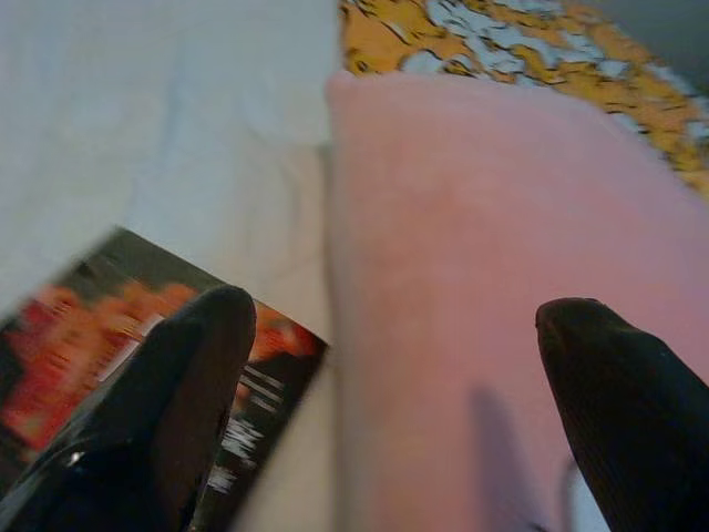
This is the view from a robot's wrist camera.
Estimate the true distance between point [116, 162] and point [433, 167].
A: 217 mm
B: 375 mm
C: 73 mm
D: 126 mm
A
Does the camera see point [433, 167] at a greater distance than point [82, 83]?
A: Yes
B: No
B
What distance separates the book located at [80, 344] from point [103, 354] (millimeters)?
13 mm.
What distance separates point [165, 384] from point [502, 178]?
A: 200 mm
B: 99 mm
A
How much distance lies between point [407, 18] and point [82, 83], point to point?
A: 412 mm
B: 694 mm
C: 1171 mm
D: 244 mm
A
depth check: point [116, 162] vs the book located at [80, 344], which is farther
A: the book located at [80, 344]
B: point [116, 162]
B
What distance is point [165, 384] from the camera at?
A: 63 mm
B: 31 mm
A
